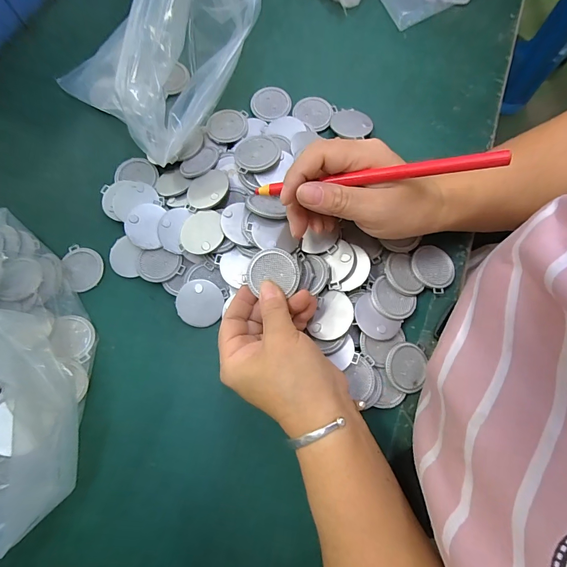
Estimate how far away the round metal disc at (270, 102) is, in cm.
34.6
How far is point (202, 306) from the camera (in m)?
0.293
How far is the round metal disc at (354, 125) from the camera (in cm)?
33.7
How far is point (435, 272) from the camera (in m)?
0.298
